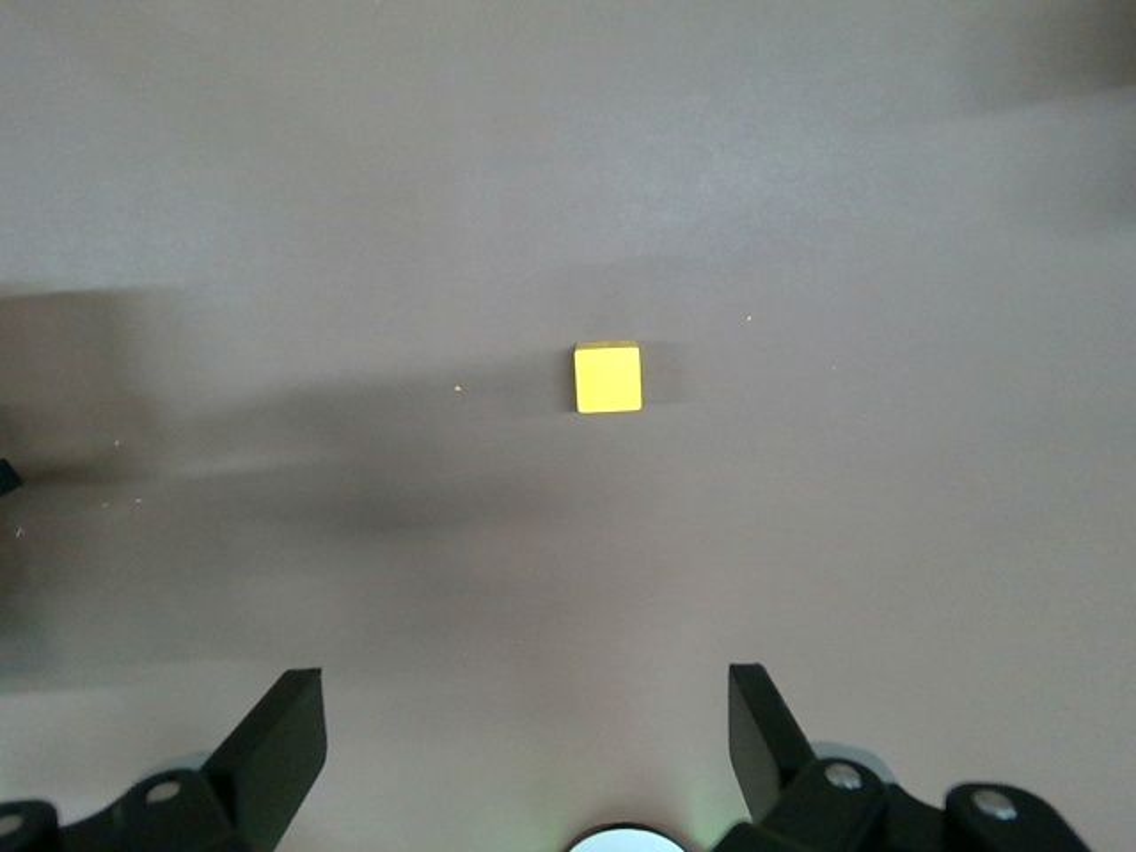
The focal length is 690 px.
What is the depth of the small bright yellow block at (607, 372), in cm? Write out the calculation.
True span ≈ 5.2 cm
Edge pixels: (606, 343), (610, 410)
Span in pixels = √((610 - 606)² + (410 - 343)²) = 67 px
Depth = focal length × true span / span in pixels = 690 × 5.2 / 67 = 53.6 cm
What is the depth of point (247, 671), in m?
0.659
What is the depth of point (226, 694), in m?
0.667
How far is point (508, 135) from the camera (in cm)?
53.2
